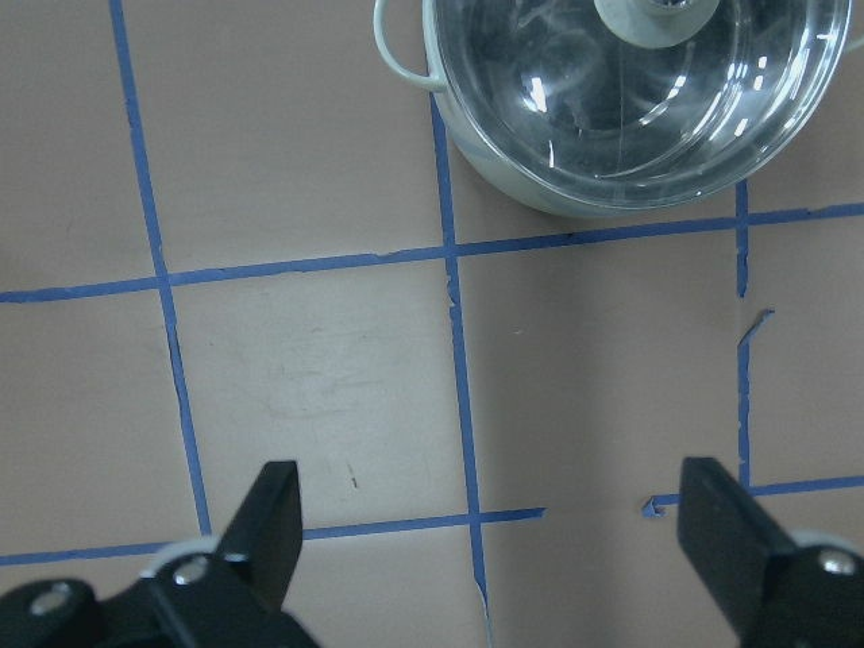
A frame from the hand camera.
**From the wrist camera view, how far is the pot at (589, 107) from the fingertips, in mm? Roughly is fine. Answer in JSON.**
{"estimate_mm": 367}

